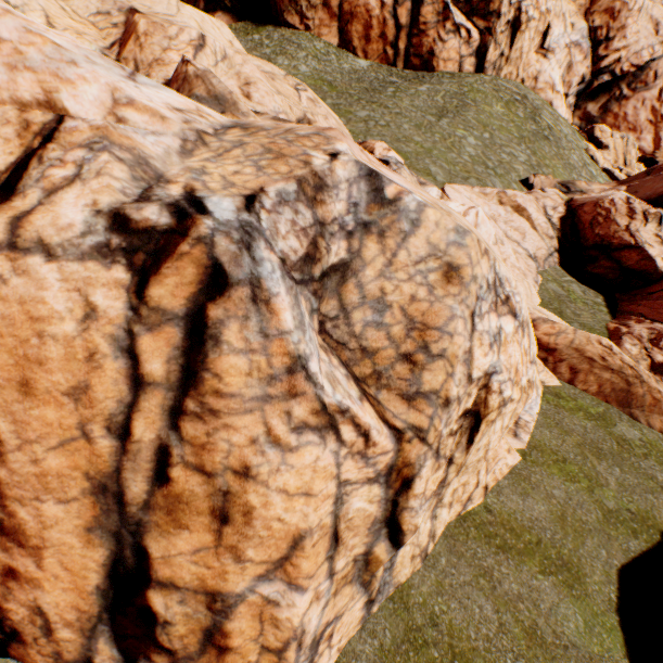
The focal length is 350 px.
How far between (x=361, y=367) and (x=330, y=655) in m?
5.26

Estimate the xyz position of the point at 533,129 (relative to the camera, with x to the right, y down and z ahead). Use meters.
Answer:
(19.29, -19.34, 33.22)

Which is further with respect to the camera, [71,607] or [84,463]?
[71,607]

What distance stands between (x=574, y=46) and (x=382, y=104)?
38739mm

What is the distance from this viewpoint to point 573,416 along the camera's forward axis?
39.9 ft

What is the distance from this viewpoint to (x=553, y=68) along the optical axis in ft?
147

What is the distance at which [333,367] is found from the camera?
5948 mm

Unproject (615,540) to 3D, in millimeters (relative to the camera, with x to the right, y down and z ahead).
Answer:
(7323, 5390, 9144)

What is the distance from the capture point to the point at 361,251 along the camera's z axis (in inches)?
247

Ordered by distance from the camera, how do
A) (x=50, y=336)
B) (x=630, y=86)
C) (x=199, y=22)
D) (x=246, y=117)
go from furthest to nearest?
(x=630, y=86)
(x=199, y=22)
(x=246, y=117)
(x=50, y=336)

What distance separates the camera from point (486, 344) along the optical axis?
6.72 meters

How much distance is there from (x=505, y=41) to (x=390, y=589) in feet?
169

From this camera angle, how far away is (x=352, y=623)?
6.76 meters

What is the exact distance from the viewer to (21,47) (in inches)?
207

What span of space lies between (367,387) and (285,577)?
3245 mm

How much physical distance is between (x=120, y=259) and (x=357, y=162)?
13.9 feet

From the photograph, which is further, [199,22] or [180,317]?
[199,22]

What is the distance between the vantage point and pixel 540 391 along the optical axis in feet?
42.0

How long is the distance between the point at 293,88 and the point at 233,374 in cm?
2124

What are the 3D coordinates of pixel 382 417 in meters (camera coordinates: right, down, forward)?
(0.84, 1.41, 5.78)

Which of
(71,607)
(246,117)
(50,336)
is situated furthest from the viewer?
(246,117)

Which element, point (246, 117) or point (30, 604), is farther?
point (246, 117)

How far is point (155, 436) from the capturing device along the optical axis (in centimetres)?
492
